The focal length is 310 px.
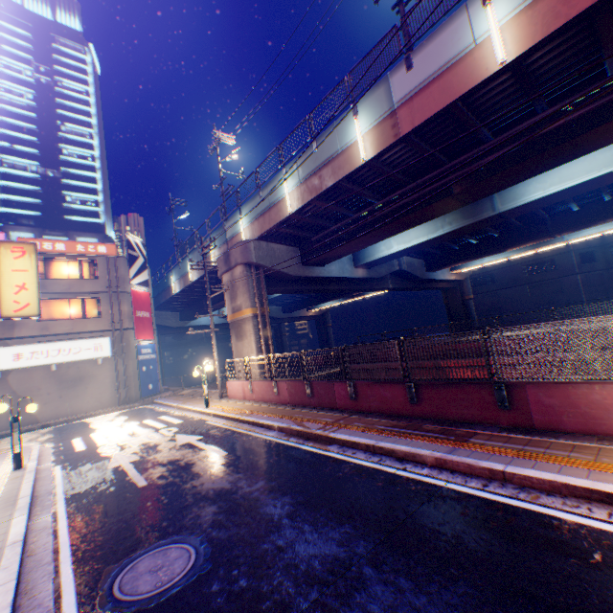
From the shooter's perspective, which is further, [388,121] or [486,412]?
[388,121]

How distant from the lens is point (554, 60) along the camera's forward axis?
29.4ft

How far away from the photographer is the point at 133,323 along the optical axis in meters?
25.1

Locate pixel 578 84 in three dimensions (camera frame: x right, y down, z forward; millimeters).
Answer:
(8790, -7178, 9922)

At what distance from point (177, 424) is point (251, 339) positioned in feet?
20.7

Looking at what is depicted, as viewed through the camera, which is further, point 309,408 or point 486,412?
point 309,408

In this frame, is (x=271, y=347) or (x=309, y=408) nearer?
(x=309, y=408)

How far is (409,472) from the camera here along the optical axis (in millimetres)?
6012

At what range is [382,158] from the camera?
12750mm

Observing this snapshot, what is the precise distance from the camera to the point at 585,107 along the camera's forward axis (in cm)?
958

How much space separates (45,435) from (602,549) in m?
22.1

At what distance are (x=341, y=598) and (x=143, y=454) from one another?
29.4 feet

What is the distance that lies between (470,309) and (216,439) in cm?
3690

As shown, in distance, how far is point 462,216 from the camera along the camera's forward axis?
59.3 feet

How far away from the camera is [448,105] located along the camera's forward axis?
9.80m

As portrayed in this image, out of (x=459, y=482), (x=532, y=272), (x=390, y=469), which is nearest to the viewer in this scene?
(x=459, y=482)

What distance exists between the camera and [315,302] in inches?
1772

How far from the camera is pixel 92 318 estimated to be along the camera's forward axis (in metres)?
23.1

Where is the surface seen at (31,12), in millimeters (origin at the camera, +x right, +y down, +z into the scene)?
(-43658, -46544, 48594)

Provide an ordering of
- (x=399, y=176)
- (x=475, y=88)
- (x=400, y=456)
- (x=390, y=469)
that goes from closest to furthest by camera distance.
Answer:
1. (x=390, y=469)
2. (x=400, y=456)
3. (x=475, y=88)
4. (x=399, y=176)

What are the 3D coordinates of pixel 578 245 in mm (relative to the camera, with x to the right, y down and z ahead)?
(34607, -7751, 39062)

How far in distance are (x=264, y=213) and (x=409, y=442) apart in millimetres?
14775

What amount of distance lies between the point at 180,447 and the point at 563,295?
48218mm
